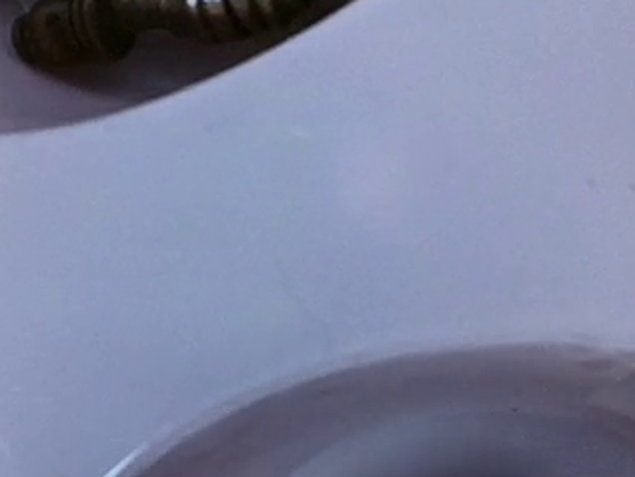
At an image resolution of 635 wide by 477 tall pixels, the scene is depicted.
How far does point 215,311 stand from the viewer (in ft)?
0.20

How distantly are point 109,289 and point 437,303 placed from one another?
3.1cm

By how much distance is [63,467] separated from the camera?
2.56 inches

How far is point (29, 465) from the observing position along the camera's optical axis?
66 mm

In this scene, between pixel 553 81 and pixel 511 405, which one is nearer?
pixel 553 81

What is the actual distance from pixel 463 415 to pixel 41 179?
0.07m

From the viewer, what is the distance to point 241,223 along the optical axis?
62 millimetres

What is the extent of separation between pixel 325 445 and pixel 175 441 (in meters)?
0.04

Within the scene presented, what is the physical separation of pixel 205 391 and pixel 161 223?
16 mm

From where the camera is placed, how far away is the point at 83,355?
65 mm

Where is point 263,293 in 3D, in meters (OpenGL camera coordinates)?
(-0.005, -0.005, -0.062)

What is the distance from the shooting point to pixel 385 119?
60mm

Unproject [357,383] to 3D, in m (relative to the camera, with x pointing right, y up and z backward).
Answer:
(0.004, -0.015, -0.067)

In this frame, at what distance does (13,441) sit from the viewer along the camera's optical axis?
66mm

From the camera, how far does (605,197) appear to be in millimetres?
57

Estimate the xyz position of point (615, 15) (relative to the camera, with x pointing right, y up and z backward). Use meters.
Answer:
(0.027, 0.021, -0.057)

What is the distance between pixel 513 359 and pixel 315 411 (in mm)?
26

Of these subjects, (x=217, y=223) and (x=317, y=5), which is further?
(x=317, y=5)

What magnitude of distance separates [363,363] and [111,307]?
25 millimetres

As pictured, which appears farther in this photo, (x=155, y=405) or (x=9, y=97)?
(x=9, y=97)

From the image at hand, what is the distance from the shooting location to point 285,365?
0.06 m
